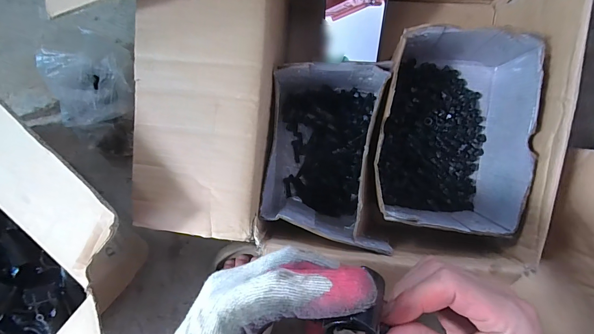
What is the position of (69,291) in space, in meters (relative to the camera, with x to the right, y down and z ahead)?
(-0.297, 0.162, 0.421)

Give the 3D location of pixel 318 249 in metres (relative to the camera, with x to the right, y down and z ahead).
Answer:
(0.023, 0.087, 0.339)

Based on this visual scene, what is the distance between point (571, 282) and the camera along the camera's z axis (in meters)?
0.355

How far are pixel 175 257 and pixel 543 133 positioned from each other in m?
0.492

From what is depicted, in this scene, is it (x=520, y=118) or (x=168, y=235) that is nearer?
(x=520, y=118)

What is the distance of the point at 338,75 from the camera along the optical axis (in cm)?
38.2

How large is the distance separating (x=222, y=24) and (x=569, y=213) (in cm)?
42.6

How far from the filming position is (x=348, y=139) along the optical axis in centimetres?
43.3

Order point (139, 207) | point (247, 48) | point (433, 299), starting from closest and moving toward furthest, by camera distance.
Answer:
point (433, 299)
point (247, 48)
point (139, 207)

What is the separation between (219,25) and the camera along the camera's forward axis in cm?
31.8

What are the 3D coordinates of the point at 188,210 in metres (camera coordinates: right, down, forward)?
(-0.114, 0.045, 0.339)

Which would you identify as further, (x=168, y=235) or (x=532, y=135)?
(x=168, y=235)

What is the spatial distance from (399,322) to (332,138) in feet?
0.924

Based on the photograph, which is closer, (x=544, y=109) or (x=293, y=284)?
(x=293, y=284)

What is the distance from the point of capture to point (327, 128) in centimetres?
44.0

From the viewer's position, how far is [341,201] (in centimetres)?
43.4

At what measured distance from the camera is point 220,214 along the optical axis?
331mm

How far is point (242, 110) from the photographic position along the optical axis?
321mm

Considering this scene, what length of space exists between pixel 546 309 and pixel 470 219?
130 millimetres

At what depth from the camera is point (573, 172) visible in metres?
0.360

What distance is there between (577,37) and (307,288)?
346 millimetres

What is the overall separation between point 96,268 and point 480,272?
0.416 meters

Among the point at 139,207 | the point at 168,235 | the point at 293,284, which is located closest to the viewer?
the point at 293,284
